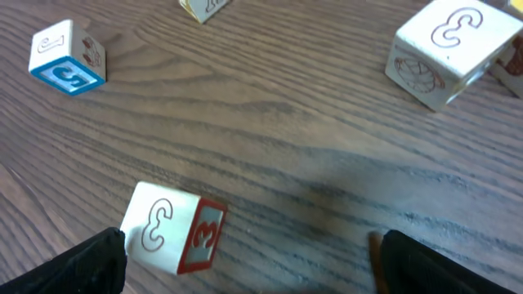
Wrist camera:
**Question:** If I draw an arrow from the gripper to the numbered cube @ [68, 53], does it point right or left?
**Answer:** Left.

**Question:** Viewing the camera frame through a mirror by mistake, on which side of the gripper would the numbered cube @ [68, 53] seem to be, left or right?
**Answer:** Right.

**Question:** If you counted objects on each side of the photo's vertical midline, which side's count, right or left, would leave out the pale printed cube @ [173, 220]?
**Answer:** Right.

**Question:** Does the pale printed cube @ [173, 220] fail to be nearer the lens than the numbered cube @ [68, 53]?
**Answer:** No.

